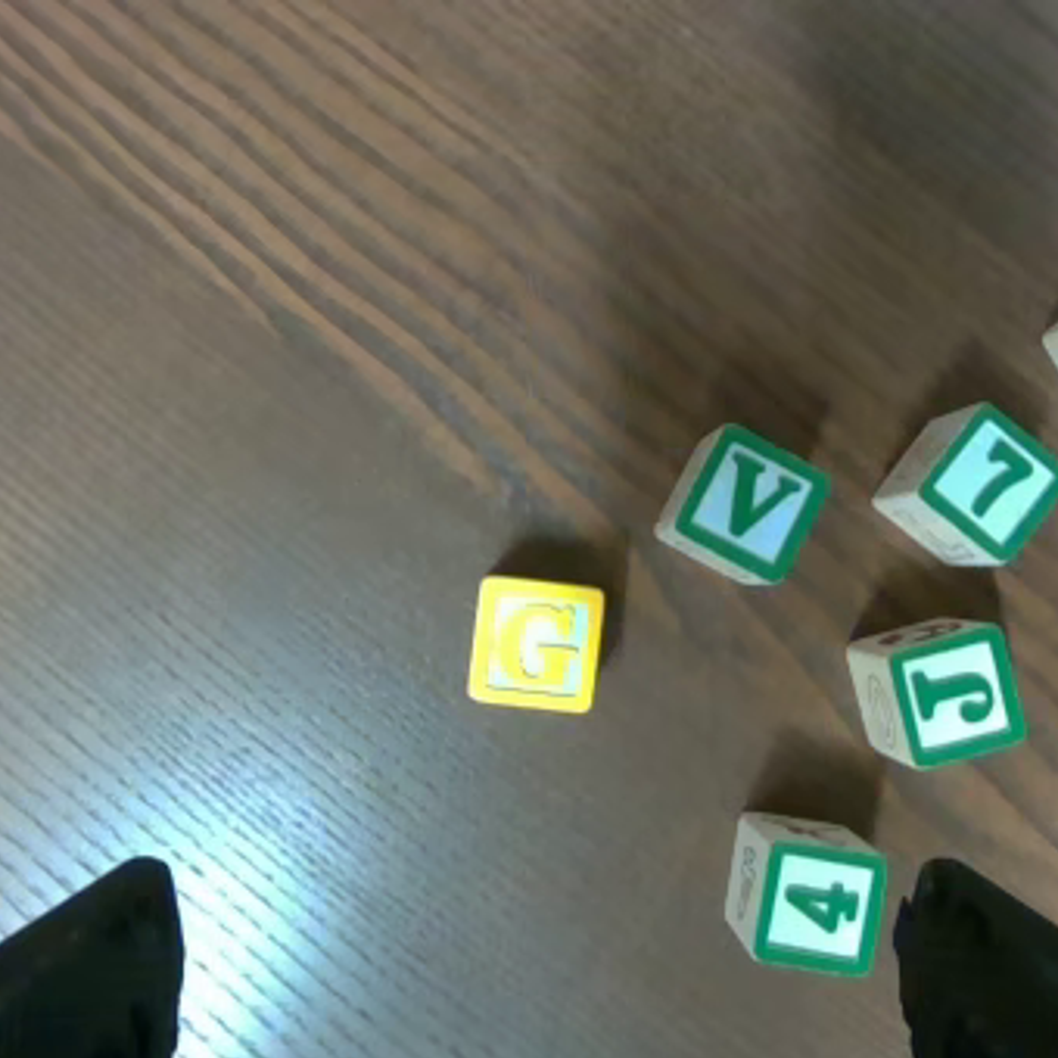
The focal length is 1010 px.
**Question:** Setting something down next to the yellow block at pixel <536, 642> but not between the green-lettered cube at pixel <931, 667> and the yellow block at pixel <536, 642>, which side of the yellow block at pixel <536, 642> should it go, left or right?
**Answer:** Left

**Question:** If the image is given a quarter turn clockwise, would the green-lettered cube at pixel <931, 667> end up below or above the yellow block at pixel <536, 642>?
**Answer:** Below

